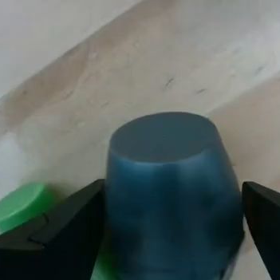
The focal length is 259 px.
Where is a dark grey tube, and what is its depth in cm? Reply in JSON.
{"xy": [170, 200], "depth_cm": 8.2}
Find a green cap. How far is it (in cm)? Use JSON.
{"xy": [21, 207], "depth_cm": 9.7}
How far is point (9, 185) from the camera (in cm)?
11.4
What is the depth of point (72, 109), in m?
0.10
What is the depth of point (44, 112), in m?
0.10
